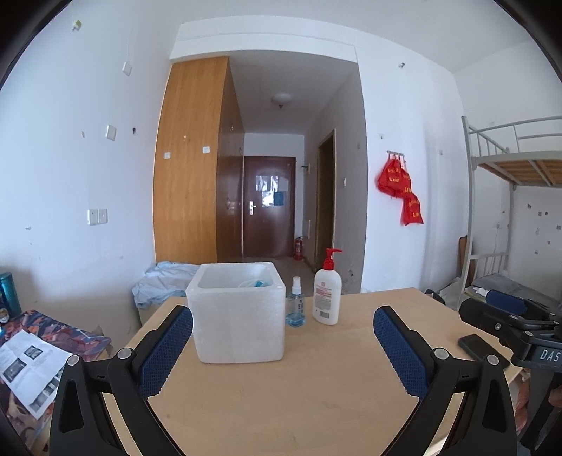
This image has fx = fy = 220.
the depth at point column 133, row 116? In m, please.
1.074 m

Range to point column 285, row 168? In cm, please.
412.8 cm

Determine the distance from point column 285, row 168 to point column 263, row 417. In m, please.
4.271 m

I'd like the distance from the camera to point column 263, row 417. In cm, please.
24.5 cm

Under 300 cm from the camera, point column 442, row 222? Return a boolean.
true

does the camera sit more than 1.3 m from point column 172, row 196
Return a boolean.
true

